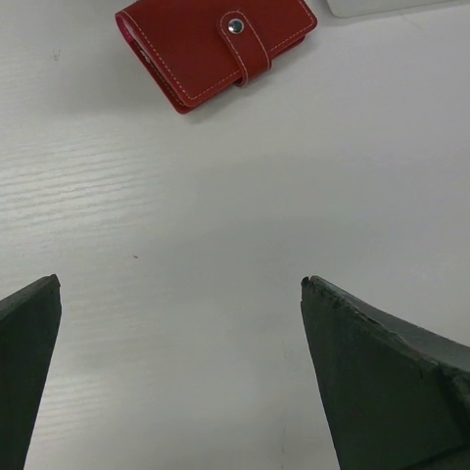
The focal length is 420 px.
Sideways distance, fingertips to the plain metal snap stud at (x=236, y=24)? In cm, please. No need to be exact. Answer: right: 3 centimeters
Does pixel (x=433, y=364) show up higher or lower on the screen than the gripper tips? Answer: lower
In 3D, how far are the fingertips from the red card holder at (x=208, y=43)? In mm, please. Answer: 169 millimeters
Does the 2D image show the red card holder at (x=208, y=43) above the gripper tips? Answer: yes
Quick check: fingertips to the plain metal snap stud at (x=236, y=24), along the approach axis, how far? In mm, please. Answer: 178 millimeters
